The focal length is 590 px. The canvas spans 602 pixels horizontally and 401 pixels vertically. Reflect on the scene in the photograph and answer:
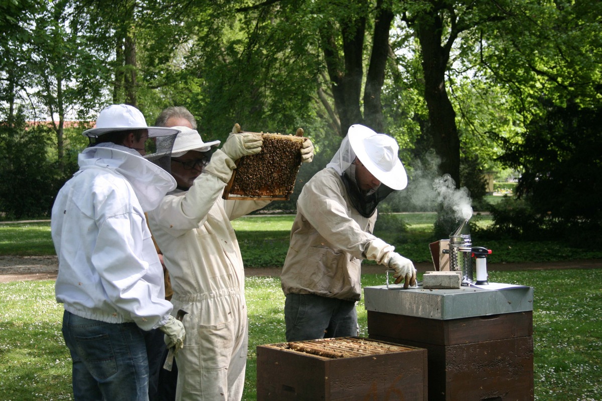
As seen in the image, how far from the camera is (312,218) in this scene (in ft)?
9.02

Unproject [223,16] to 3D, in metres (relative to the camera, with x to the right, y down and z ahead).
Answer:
(-1.72, -4.12, 13.14)

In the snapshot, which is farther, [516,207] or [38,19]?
[516,207]

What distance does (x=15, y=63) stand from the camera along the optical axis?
979 cm

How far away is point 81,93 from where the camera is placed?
11789mm

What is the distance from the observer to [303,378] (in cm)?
209

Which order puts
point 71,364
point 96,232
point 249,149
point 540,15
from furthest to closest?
point 540,15
point 71,364
point 249,149
point 96,232

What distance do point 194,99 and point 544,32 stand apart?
24.9ft

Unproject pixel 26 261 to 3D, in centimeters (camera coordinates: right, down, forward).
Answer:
(-566, 126, 1210)

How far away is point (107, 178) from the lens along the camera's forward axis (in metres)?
2.02

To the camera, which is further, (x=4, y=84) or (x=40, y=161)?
(x=40, y=161)

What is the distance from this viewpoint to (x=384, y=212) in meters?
17.6

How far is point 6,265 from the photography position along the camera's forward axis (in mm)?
11477

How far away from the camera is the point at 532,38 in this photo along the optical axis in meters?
10.8

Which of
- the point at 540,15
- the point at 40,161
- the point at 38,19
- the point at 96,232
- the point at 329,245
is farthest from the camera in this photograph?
the point at 40,161

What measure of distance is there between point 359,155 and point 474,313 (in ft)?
3.03

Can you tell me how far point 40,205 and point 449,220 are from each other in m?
20.0

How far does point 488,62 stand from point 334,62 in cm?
410

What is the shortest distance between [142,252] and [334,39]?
12.4m

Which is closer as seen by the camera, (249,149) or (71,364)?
(249,149)

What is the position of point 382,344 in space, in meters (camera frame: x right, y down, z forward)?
(0.33, 0.59, 2.41)

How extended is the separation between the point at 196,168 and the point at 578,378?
3537 mm

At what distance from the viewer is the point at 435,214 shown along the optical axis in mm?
23453
